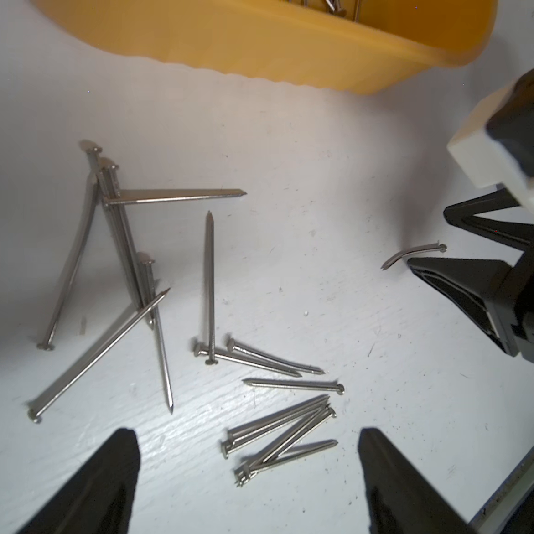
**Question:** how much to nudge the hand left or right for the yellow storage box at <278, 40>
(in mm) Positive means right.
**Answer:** 11

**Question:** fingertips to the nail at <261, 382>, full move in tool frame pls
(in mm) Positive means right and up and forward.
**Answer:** (5, -49, 70)

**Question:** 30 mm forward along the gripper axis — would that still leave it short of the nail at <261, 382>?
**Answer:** Yes

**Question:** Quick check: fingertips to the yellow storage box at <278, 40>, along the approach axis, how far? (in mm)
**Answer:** 87

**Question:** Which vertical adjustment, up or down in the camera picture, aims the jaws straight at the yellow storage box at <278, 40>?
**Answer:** up

